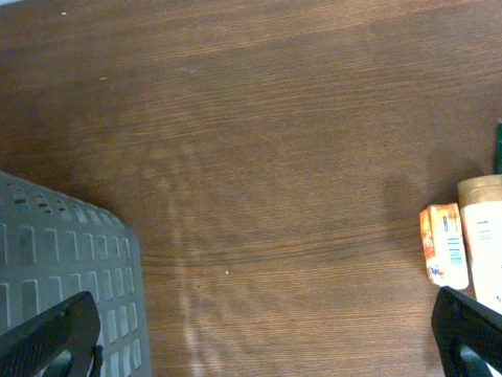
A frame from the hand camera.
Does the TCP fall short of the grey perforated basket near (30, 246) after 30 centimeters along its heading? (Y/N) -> N
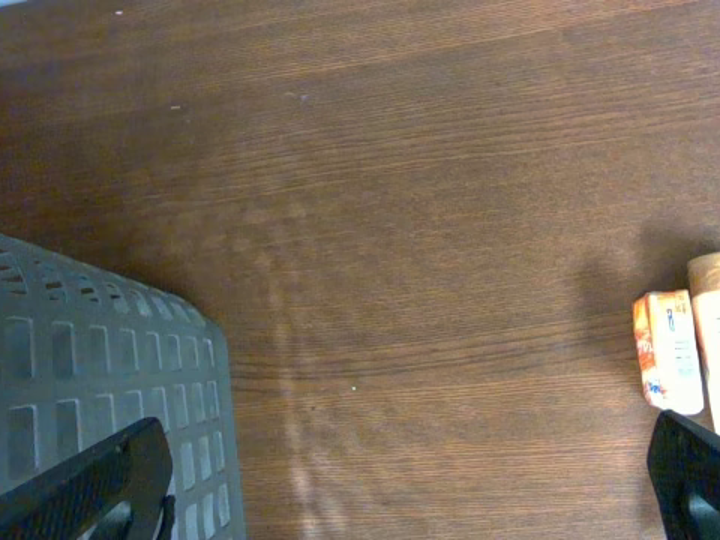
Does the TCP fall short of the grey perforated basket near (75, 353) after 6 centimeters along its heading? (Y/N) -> Y
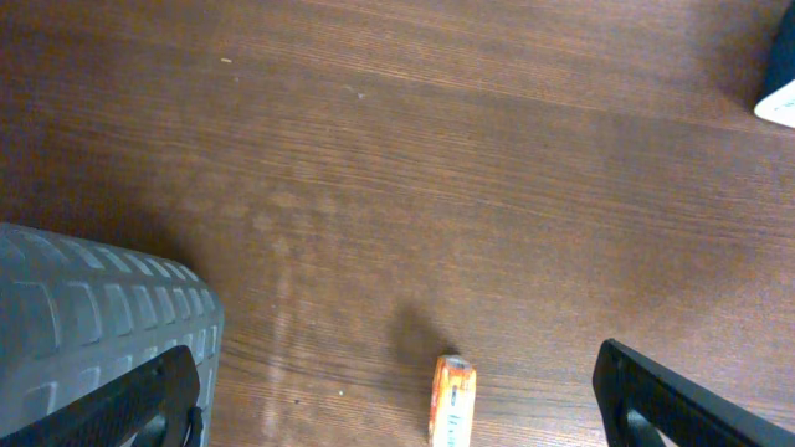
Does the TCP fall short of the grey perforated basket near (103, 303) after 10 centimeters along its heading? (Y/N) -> N
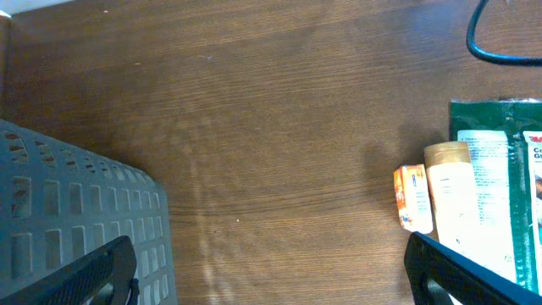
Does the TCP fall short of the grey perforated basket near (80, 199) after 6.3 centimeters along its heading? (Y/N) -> Y
